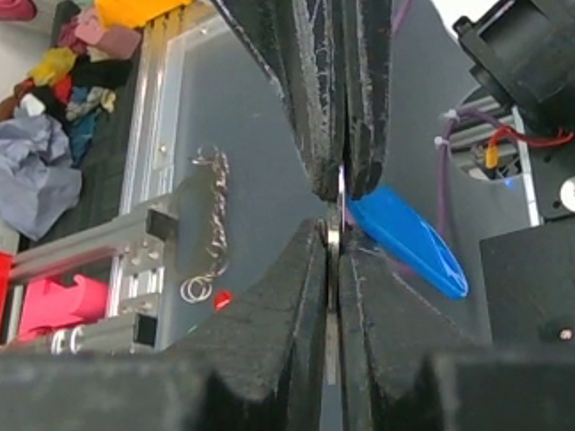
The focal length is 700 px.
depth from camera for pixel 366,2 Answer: Maybe 0.116 meters.
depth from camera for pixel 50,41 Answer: Maybe 2.763 meters.
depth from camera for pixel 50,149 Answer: Maybe 2.439 meters.
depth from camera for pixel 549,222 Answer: Maybe 0.528 meters.
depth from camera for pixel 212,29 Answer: Maybe 0.892 meters.
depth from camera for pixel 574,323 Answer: Maybe 0.493 meters.
